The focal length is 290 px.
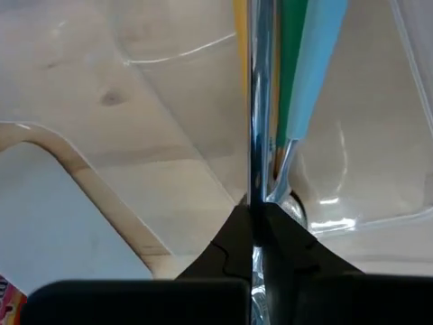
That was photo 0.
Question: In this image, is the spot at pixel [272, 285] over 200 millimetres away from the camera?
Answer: Nope.

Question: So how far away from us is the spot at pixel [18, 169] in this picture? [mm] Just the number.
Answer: 205

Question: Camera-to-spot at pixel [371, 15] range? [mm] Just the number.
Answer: 112

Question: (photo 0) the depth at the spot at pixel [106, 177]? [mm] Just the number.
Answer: 225

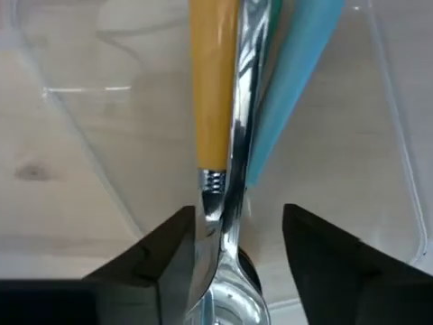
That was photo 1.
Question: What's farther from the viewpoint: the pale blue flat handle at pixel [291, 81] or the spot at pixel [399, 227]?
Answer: spot at pixel [399, 227]

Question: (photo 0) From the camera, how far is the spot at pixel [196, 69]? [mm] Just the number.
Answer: 149

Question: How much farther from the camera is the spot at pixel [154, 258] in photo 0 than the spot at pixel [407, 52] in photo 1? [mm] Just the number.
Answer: 176

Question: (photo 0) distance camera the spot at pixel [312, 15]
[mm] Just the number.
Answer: 96

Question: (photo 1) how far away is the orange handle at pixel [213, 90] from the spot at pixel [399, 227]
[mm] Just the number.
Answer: 100

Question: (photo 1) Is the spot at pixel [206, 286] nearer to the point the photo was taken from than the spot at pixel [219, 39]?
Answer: Nope.

